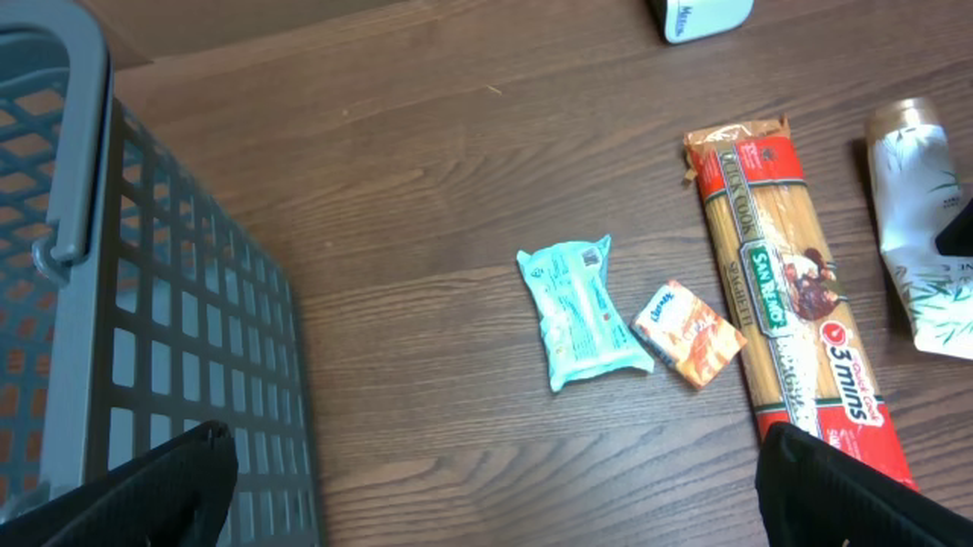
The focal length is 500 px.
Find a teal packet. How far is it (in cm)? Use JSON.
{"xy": [593, 347], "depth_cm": 39.1}
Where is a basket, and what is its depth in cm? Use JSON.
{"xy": [149, 325], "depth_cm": 23.7}
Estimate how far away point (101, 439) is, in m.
0.178
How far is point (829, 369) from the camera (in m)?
0.352
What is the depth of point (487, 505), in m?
0.389
